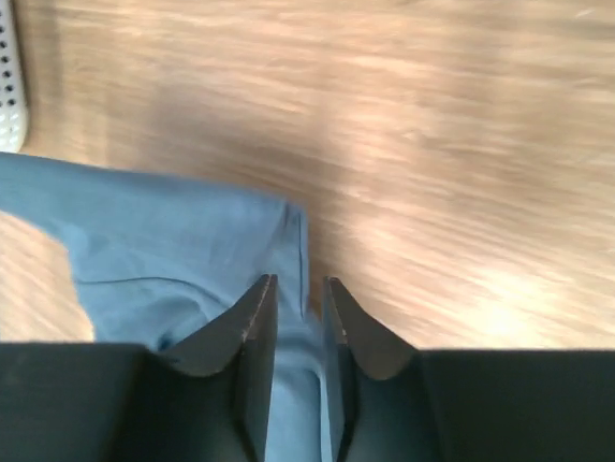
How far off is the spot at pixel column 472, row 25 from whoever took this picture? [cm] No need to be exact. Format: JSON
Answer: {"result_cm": 17}
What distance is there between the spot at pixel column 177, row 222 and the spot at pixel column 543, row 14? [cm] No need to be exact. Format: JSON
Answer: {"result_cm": 19}
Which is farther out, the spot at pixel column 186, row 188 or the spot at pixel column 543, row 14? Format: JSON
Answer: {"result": "spot at pixel column 186, row 188"}
